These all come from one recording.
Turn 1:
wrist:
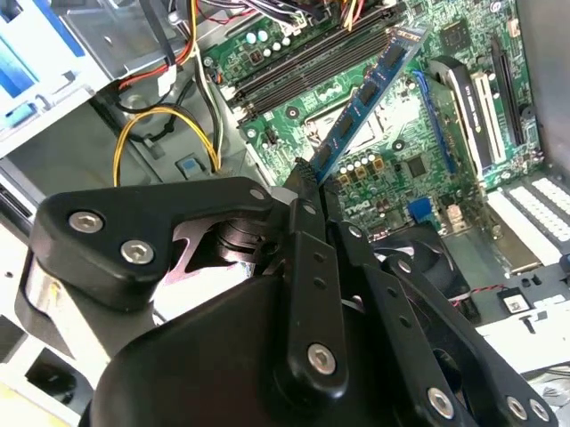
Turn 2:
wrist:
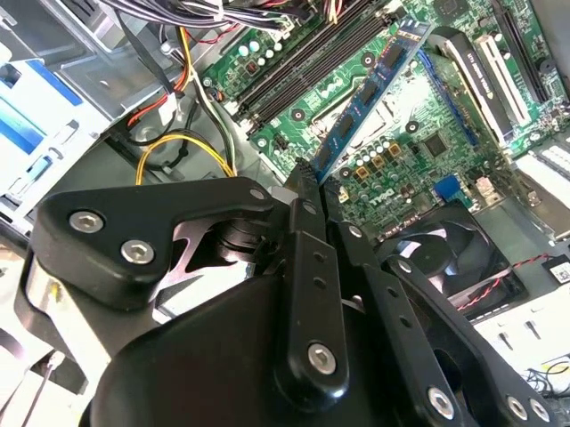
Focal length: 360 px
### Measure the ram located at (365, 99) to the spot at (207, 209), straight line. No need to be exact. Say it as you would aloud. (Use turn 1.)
ten centimetres

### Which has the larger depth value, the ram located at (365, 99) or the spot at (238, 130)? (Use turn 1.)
the spot at (238, 130)

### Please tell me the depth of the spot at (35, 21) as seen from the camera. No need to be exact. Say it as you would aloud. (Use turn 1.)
fifteen centimetres

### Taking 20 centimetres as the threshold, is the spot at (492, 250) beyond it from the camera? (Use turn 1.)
yes

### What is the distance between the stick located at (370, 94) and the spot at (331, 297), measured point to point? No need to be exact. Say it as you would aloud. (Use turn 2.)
eleven centimetres

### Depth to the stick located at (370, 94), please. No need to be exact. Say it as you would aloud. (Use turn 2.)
sixteen centimetres

